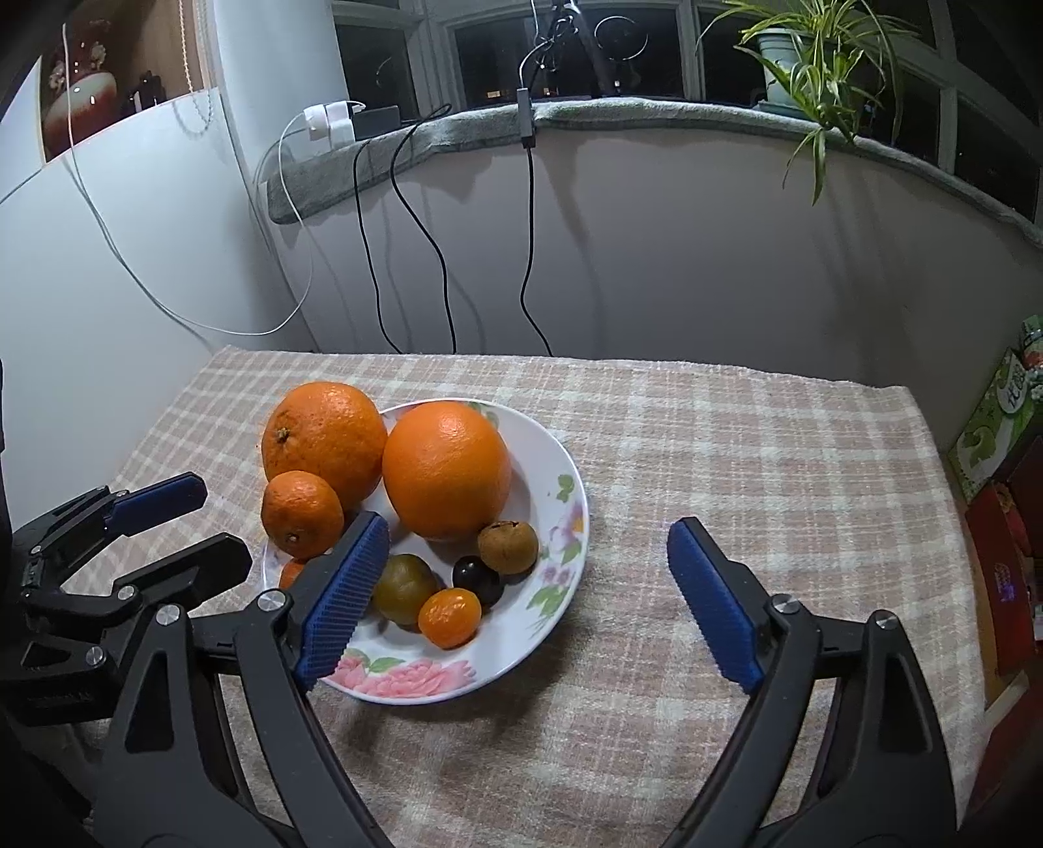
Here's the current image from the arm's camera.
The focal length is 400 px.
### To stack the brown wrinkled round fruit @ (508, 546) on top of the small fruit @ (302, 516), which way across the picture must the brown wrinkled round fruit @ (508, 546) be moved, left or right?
left

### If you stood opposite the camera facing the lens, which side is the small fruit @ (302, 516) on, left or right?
right

